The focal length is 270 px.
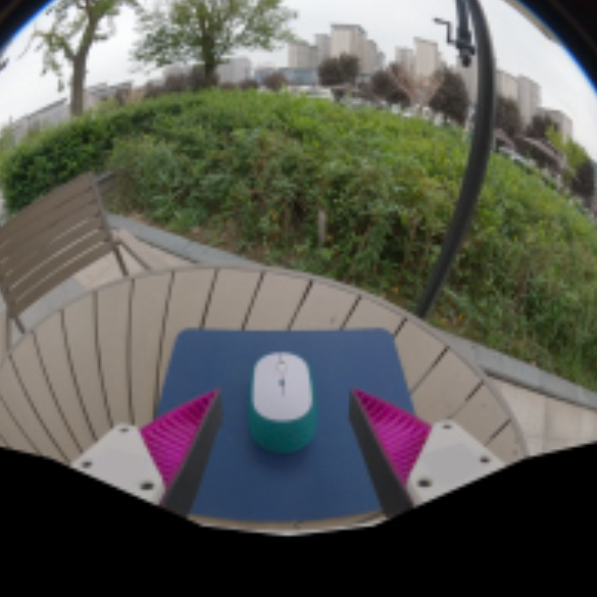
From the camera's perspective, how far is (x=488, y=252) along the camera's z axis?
112.8cm

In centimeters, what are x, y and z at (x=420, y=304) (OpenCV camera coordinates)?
(38.0, 2.0, 77.1)

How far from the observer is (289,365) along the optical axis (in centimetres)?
24.0

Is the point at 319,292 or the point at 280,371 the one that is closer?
the point at 280,371

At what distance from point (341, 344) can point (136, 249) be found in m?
0.626

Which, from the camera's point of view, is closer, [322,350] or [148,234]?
[322,350]

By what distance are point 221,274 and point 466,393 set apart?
1.191ft

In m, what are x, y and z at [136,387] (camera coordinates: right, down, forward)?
(-0.171, 0.096, 0.236)

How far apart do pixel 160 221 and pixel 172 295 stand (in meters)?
1.867

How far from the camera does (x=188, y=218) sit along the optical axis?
1.803 metres

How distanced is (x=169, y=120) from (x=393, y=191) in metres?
2.293

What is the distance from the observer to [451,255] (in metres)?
0.606

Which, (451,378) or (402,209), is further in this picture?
(402,209)

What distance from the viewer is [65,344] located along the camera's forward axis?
254 millimetres

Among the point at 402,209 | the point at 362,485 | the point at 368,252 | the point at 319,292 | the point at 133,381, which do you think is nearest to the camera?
the point at 362,485

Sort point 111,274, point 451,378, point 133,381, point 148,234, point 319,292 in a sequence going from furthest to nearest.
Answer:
point 148,234, point 111,274, point 319,292, point 451,378, point 133,381

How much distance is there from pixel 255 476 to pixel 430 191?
1.268 meters

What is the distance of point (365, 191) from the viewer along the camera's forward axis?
4.019 ft

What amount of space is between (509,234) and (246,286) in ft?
4.830

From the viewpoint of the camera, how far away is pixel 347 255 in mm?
1383

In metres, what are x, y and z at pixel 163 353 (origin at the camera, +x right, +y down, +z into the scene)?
(-0.151, 0.063, 0.272)

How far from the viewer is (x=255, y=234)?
162.5cm

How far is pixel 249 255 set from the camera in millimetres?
1604
